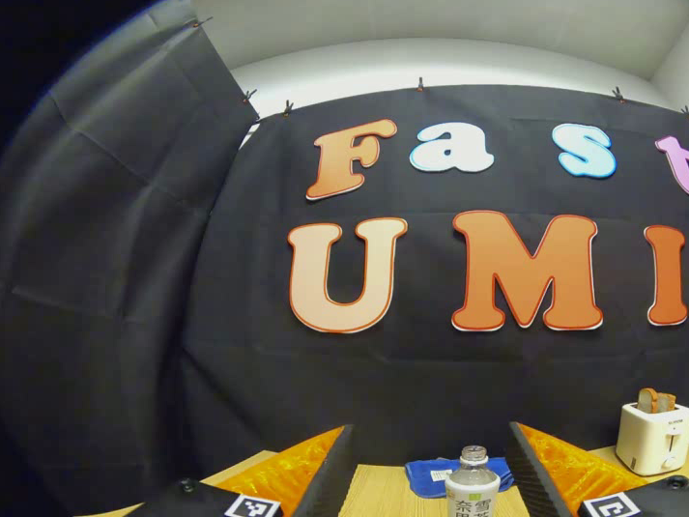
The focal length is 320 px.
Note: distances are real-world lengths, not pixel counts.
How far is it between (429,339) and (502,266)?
0.759 feet

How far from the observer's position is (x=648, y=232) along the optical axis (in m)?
0.474

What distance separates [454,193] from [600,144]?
0.528 meters

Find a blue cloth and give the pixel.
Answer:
(441, 474)

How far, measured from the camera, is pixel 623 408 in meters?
0.373

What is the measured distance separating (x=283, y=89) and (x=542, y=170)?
4.828ft

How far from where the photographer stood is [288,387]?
643 mm

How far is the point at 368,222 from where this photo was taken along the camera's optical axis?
0.753 m

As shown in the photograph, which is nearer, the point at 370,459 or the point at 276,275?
the point at 370,459

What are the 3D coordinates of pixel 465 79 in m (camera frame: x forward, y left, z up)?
(1.093, -0.453, 0.935)

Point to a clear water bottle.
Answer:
(470, 515)

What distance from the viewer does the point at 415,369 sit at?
22.38 inches

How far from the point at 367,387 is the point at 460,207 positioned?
0.513 metres

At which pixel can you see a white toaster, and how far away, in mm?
[654,434], 236 mm

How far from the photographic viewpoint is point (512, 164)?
70.6cm

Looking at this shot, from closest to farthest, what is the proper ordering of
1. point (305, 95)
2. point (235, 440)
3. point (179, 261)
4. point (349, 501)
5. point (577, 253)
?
point (349, 501) → point (577, 253) → point (235, 440) → point (179, 261) → point (305, 95)

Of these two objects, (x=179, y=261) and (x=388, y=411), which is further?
(x=179, y=261)

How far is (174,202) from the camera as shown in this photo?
2.714 ft

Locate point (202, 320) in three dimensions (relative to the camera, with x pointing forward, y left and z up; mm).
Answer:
(772, 399, -171)

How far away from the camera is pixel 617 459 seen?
316mm
